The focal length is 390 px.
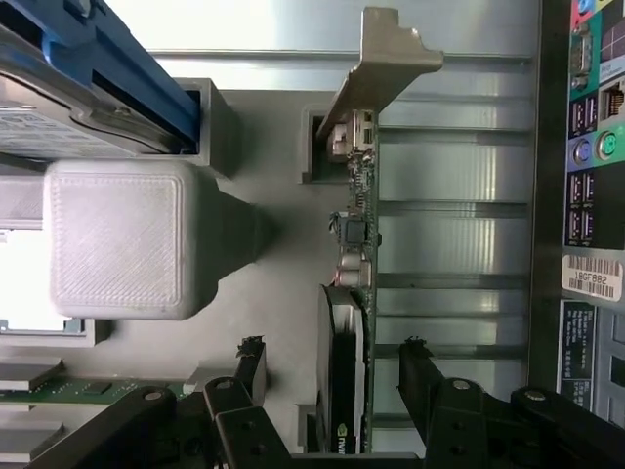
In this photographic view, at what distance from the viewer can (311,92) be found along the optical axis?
0.21 metres

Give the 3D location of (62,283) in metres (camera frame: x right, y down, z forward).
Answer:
(-0.043, 0.008, 0.066)

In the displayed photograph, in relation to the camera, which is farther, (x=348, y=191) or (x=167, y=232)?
(x=348, y=191)

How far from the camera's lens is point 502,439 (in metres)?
0.09

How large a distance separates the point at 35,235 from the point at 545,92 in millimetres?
266

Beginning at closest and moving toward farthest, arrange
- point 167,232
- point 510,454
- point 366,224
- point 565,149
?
point 167,232 → point 510,454 → point 366,224 → point 565,149

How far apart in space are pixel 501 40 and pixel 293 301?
180mm

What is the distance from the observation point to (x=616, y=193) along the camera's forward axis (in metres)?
0.16

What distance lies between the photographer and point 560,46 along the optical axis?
7.42 inches

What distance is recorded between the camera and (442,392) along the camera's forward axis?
0.10 metres

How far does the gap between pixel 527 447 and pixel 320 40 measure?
20.2 cm

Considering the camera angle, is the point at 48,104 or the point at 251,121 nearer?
the point at 48,104

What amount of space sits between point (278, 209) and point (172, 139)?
0.228 feet

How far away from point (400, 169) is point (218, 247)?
0.15m

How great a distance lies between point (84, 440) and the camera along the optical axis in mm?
78

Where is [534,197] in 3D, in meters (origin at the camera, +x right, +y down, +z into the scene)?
(0.114, -0.021, 0.194)

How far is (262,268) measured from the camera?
0.21 m

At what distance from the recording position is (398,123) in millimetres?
209

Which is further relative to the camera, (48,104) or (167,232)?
(48,104)

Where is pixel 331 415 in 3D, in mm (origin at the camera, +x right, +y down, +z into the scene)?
(7, 61, 133)

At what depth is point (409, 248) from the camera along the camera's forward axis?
211 mm

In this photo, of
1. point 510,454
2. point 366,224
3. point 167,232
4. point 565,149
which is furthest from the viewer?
point 565,149

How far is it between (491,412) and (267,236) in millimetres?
139
